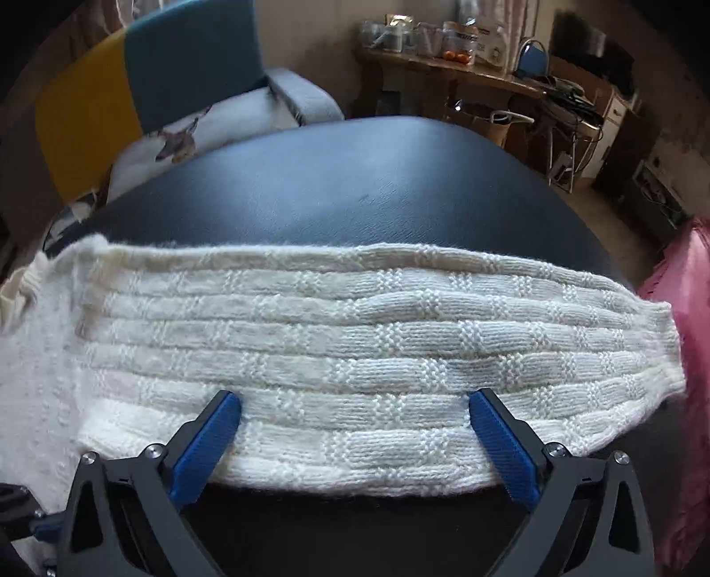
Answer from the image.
Query: Need depth of pixel (x=316, y=300) from the camera. Answer in centimetres. Round it.
Result: 13
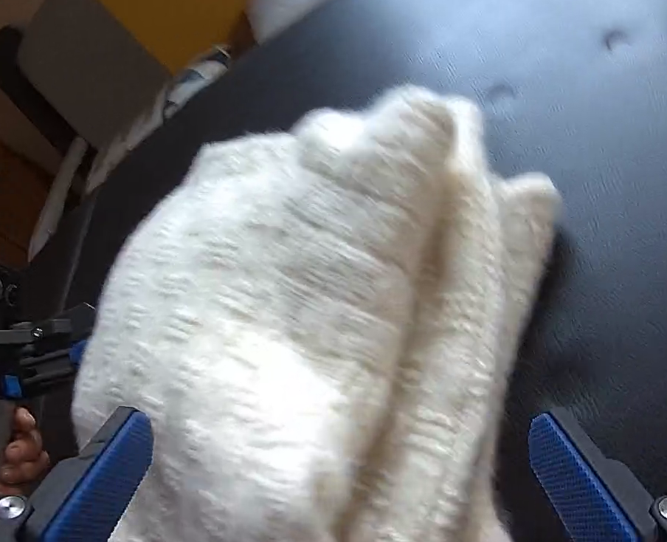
Query: Need depth of pixel (x=411, y=78) from the camera. Answer in centimetres. Round it.
Result: 27
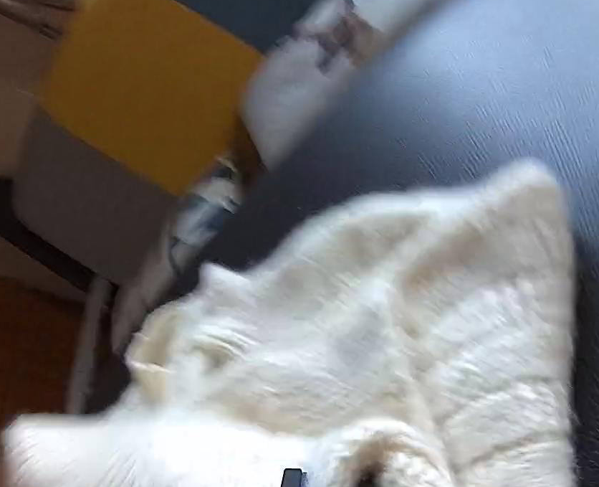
Query: Need depth of pixel (x=109, y=48) from the camera. Answer in centimetres. Round it.
Result: 82
